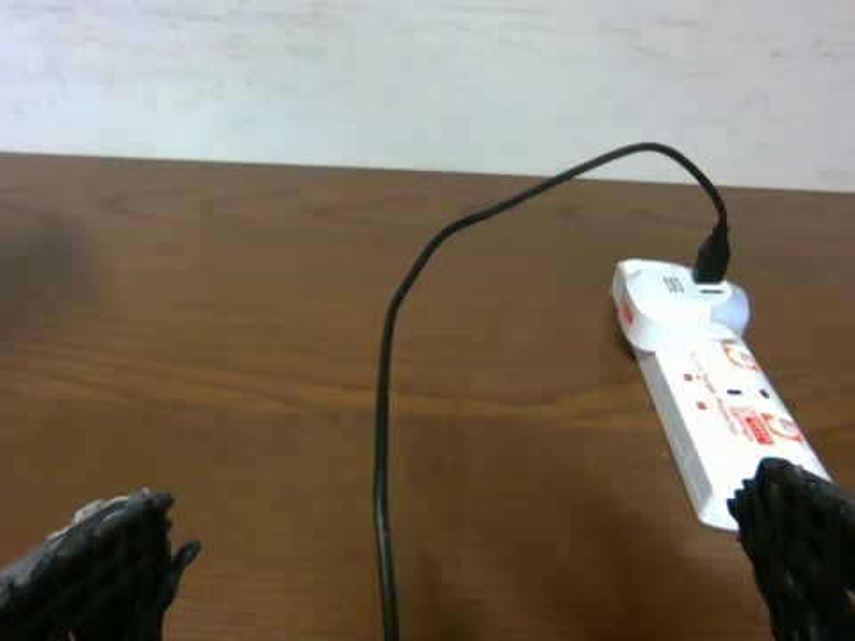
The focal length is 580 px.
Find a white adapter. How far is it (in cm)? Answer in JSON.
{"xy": [724, 415], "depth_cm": 28.5}
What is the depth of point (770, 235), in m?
0.505
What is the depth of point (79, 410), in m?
0.317
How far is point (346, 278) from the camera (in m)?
0.431
